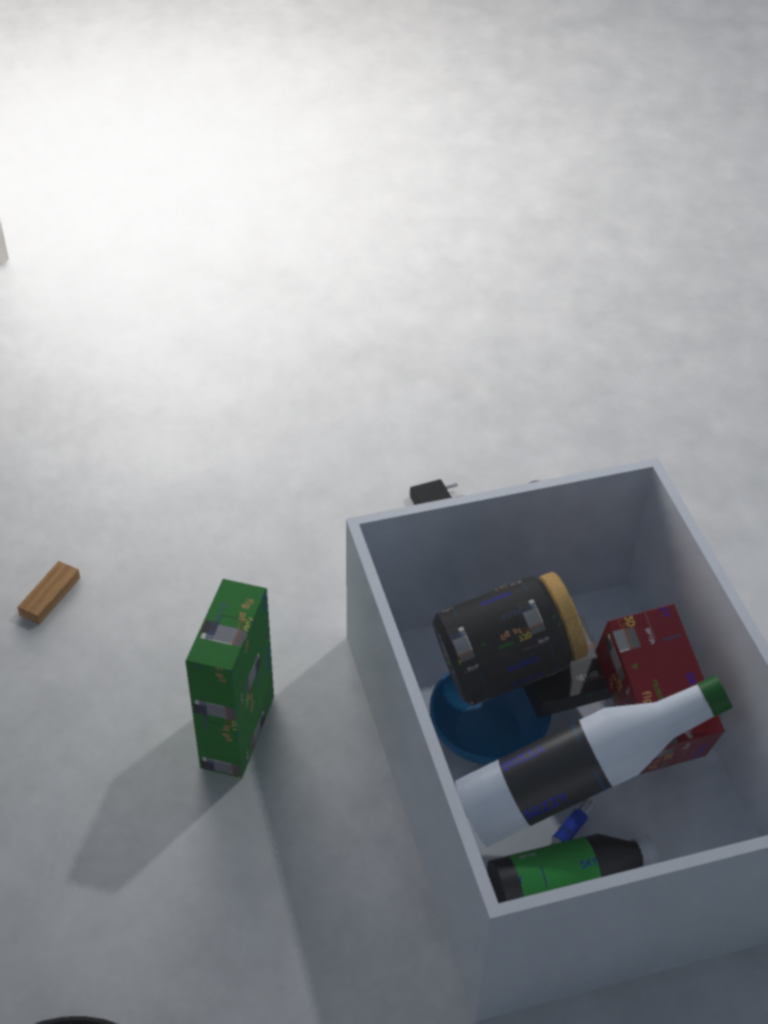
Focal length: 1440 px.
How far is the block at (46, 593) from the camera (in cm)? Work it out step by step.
Real size: about 7.1 cm
Edge pixels: (26, 618), (71, 566)
Size in pixels = sqrt((71 - 26)^2 + (618 - 566)^2) = 69 px
Depth = focal length * real size / size in pixels = 1440 * 7.1 / 69 = 148.2 cm
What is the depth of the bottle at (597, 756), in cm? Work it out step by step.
Real size: about 5.8 cm
Edge pixels: (580, 720), (612, 786)
Size in pixels = sqrt((612 - 580)^2 + (786 - 720)^2) = 73 px
Depth = focal length * real size / size in pixels = 1440 * 5.8 / 73 = 114.4 cm
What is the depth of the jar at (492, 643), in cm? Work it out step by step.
Real size: about 11.9 cm
Edge pixels: (446, 662), (576, 611)
Size in pixels = sqrt((576 - 446)^2 + (662 - 611)^2) = 140 px
Depth = focal length * real size / size in pixels = 1440 * 11.9 / 140 = 122.4 cm
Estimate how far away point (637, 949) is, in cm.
112.7
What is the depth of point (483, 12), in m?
2.265
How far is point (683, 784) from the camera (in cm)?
129.2
